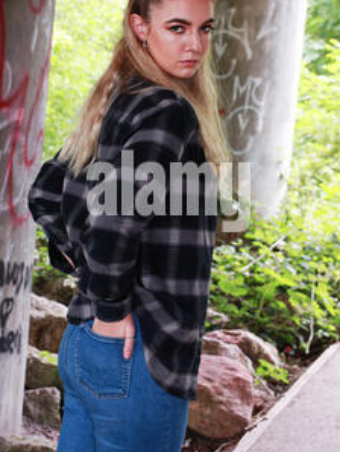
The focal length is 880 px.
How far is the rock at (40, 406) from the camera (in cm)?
528.5
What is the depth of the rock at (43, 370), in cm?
562.5
